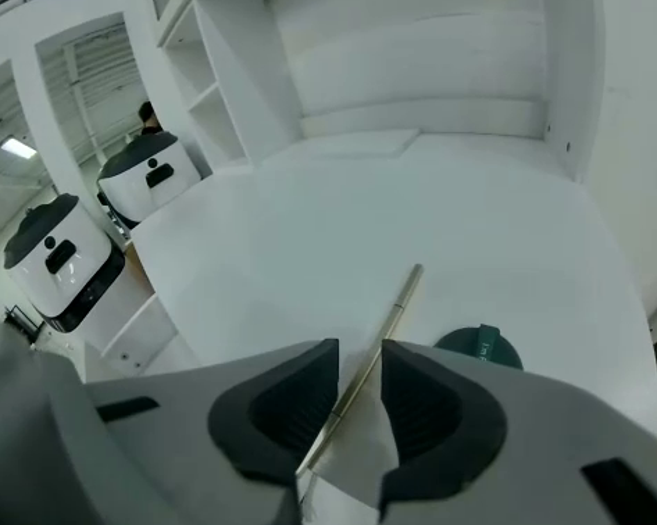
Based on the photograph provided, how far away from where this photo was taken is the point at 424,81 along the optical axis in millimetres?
341

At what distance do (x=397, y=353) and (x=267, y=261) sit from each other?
0.167m

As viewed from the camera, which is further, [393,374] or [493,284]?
[493,284]

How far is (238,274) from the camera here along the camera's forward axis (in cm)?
22.0

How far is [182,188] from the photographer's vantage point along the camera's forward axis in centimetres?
107.7

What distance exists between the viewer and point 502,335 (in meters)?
0.101

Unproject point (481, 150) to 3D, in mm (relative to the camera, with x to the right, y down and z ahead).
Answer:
(273, -198, 284)

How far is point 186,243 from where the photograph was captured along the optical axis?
1.050 ft

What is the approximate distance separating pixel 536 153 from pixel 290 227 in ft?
1.428

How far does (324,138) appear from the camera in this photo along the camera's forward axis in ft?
1.866

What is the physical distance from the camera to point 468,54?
0.813 feet

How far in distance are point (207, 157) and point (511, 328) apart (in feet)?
2.996

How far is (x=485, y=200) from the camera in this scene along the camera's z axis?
190mm

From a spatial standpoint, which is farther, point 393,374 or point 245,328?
point 245,328

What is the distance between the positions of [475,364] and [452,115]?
1.695ft

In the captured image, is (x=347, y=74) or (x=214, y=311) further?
(x=347, y=74)

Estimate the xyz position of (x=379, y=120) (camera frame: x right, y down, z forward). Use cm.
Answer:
(12.8, -37.1, 46.1)
